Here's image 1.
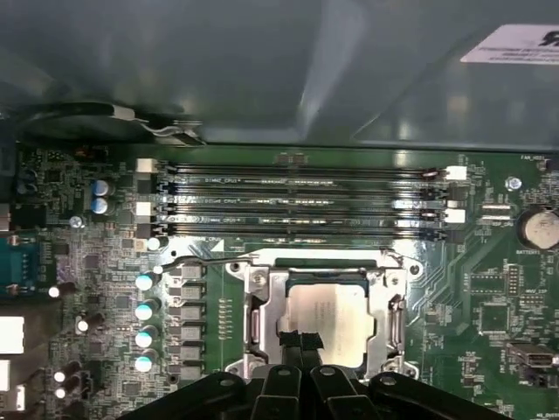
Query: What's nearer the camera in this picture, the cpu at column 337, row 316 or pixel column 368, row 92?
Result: pixel column 368, row 92
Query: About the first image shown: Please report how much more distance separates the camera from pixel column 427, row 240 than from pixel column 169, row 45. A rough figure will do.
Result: 100mm
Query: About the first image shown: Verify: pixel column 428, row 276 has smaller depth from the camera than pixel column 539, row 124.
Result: no
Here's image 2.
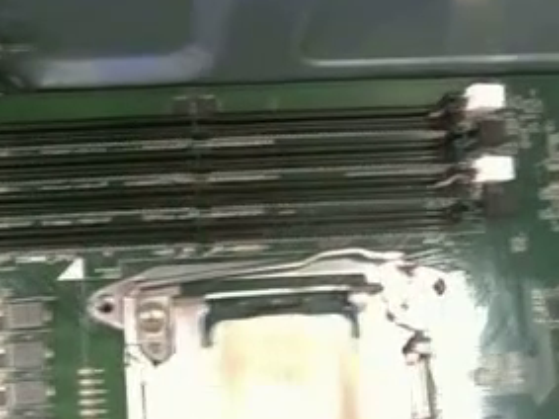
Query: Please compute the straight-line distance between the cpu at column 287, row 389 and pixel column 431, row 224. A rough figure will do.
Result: 65mm
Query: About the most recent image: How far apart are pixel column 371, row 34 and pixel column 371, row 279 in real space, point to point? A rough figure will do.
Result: 67mm
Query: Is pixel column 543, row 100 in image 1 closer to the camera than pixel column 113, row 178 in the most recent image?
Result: yes
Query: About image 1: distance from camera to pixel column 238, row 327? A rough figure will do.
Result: 184mm
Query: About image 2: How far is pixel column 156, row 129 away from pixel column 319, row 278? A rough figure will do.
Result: 63mm
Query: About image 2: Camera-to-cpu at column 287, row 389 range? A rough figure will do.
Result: 209mm
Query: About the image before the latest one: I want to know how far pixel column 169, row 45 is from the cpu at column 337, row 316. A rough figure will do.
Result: 144mm
